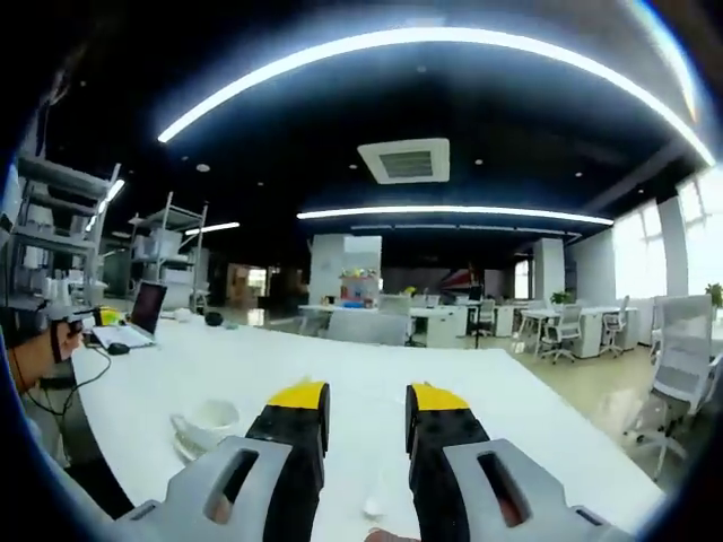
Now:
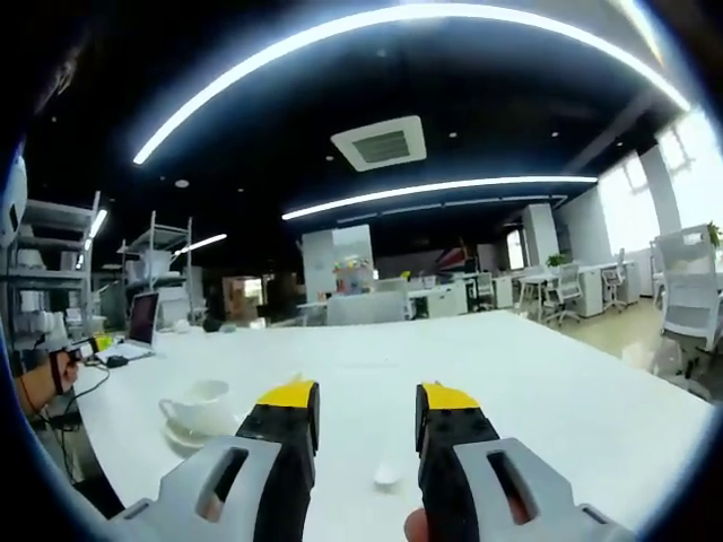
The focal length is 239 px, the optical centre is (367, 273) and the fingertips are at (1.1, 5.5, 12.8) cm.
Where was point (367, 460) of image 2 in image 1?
[358, 490]
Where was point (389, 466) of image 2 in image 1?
[376, 501]
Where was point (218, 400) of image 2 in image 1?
[230, 427]
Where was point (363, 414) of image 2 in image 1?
[356, 446]
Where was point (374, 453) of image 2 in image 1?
[364, 486]
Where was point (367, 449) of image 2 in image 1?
[359, 482]
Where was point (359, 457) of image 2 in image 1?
[351, 488]
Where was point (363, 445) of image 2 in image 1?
[355, 477]
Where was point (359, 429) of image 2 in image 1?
[353, 461]
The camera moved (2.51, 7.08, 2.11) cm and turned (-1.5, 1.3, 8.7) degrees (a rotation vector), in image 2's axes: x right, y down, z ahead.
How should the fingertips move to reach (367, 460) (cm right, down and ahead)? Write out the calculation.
Same point in image 1: (358, 490)
Lens distortion: too large to triangulate
Depth by eye ≈ 20.4 cm
Right of the camera ≈ 0.0 cm
Down from the camera ≈ 20.6 cm
Offset = (right, down, depth) - fingertips = (0.0, 20.6, 20.4) - (1.1, 5.5, 12.8) = (-1.1, 15.1, 7.6) cm
Would closing now pinch that exact spot? no
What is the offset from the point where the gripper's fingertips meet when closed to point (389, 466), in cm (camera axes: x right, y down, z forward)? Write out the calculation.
Same point in image 1: (376, 501)
Lens distortion: too large to triangulate
Depth by eye ≈ 18.8 cm
Right of the camera ≈ 2.3 cm
Down from the camera ≈ 20.3 cm
Offset = (right, down, depth) - fingertips = (2.3, 20.3, 18.8) - (1.1, 5.5, 12.8) = (1.2, 14.8, 6.0) cm
Would closing now pinch that exact spot? no
